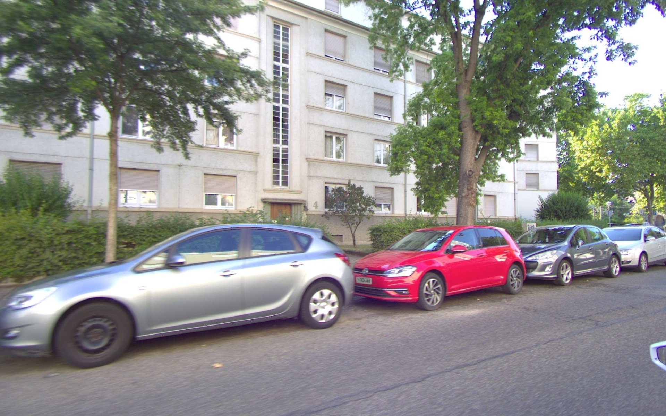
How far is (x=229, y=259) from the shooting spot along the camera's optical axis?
4.36 meters

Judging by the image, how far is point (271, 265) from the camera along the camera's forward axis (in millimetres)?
4502

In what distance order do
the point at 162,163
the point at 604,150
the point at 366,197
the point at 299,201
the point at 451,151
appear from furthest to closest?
the point at 604,150 → the point at 299,201 → the point at 366,197 → the point at 162,163 → the point at 451,151

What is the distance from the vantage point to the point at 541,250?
856cm

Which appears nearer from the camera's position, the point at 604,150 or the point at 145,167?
the point at 145,167

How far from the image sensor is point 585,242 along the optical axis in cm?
918

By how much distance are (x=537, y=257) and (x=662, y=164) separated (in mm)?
46129

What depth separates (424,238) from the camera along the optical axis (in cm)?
803

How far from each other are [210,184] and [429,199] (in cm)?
1081

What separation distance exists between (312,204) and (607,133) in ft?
130

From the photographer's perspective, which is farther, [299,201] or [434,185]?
[299,201]

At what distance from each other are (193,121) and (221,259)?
24.5 ft

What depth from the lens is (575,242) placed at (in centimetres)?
885

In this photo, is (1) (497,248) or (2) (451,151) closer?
(1) (497,248)

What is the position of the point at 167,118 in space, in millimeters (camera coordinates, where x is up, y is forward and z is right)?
(2434, 9352, -4595)

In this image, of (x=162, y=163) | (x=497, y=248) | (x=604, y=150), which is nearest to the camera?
(x=497, y=248)

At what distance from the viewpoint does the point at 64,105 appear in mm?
8399

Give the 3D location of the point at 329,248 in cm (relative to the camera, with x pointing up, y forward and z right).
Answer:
(-54, 511, -9)

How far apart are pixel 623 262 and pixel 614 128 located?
38.7 metres

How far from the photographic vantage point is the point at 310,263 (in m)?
4.84

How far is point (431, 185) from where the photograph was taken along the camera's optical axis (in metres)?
15.7

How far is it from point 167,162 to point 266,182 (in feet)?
16.4

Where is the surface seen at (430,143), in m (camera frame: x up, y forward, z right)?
(2.68, 14.21, 3.95)
